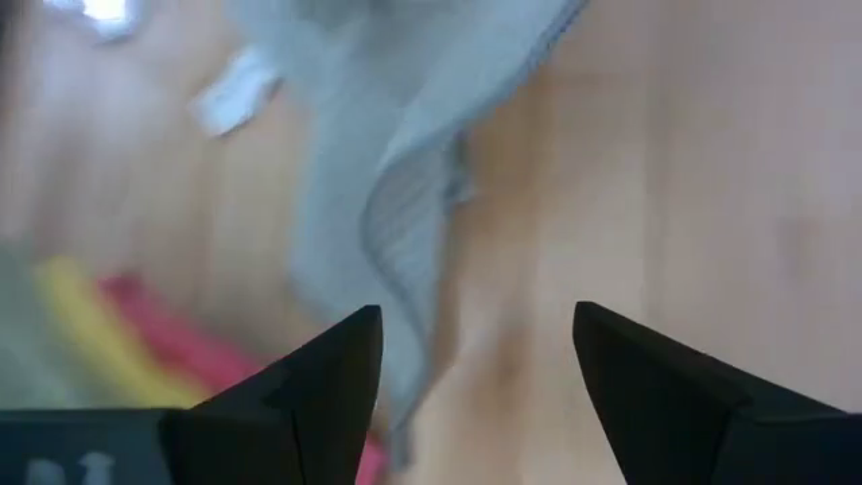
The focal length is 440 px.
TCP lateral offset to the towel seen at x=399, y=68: Left 3 centimeters.
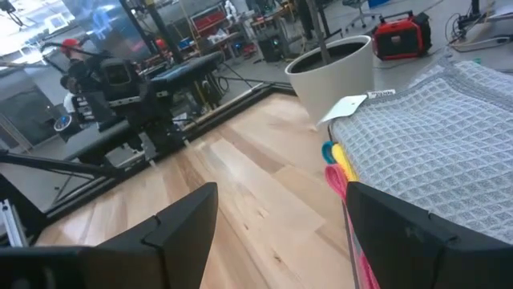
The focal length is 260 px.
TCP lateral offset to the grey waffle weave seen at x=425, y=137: Right 11 centimeters.
